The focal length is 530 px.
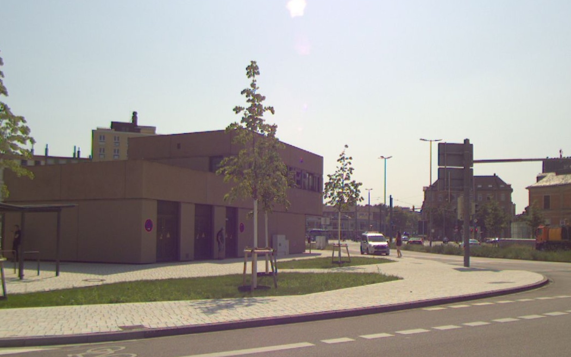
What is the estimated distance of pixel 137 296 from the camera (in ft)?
38.7

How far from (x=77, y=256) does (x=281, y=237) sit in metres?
14.2

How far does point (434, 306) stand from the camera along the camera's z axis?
10.0m

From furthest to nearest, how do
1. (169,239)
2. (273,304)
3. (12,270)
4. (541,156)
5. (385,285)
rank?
(541,156)
(169,239)
(12,270)
(385,285)
(273,304)

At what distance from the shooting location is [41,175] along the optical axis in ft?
87.6

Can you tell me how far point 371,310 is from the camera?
9.73 m

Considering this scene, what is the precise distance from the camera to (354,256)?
29474mm

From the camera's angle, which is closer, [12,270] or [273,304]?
[273,304]

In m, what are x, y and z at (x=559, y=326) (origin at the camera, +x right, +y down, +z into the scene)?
(4.14, 2.15, 7.89)

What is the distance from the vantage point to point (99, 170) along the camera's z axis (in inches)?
986

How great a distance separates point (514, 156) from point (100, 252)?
833 inches

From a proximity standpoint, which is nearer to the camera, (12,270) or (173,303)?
(173,303)

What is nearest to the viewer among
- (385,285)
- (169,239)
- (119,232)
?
(385,285)

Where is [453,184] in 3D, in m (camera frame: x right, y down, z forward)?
(8.60, 0.30, 27.17)

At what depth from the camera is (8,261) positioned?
900 inches

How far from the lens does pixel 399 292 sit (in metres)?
11.8

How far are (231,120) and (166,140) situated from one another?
2090 centimetres

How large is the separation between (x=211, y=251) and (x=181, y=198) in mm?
3717

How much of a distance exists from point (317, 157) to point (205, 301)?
111 feet

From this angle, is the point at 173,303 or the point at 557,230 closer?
the point at 173,303

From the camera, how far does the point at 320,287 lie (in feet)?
44.1

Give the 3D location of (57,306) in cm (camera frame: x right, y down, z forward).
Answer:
(-430, 231, 1003)

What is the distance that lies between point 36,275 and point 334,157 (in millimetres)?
15163
